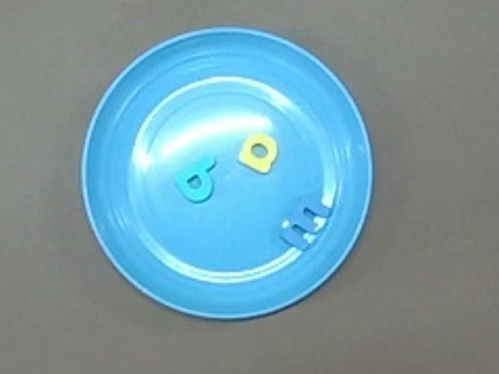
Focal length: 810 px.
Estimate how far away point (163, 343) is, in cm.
57.8
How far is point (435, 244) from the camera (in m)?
0.581
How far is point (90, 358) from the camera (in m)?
0.577
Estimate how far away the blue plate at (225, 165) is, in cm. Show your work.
Actual span ≈ 19.9 cm
Opposite edges: (124, 70), (330, 276)
Span in the image = √((330 - 124)² + (276 - 70)²) = 291 px
Distance = focal length × actual span / span in the image = 810 × 19.9 / 291 = 55.4 cm
